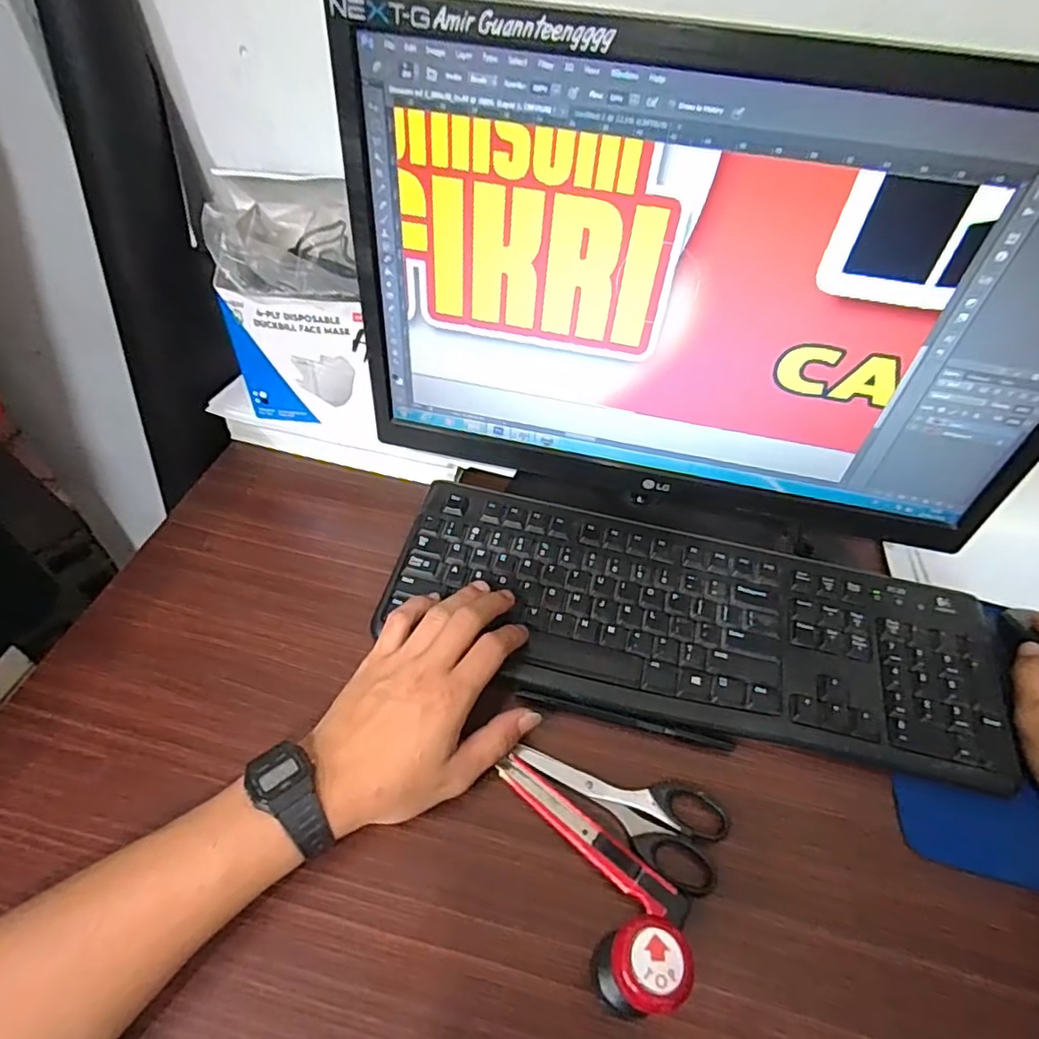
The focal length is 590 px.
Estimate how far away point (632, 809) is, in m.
0.364
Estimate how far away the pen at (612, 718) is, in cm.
39.8
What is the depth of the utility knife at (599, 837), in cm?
34.8
